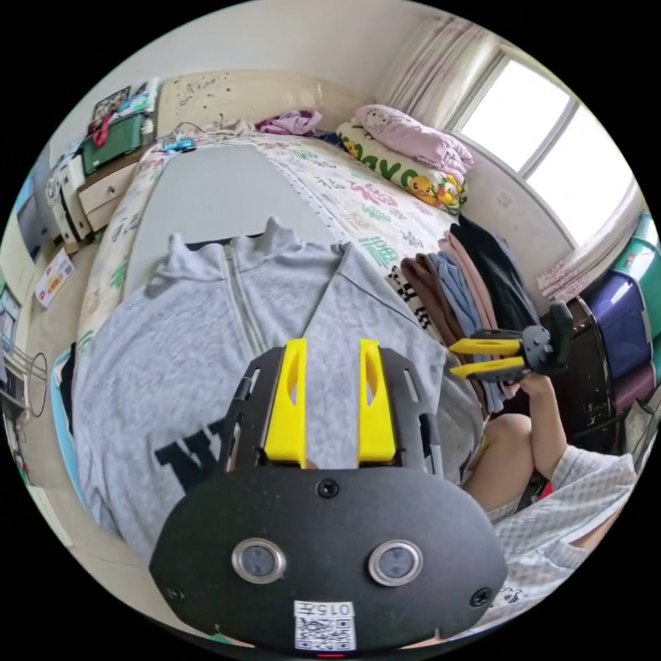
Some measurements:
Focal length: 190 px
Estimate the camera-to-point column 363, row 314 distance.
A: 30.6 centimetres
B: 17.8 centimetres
A: 30.6 centimetres
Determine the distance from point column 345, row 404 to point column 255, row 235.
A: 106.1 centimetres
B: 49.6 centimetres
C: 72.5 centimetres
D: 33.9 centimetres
D: 33.9 centimetres
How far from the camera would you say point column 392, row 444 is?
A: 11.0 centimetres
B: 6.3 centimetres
B: 6.3 centimetres
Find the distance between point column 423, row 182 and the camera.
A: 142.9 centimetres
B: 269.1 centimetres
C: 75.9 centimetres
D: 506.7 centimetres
C: 75.9 centimetres
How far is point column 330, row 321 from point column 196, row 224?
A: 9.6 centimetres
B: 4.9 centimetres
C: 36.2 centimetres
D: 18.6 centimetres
C: 36.2 centimetres
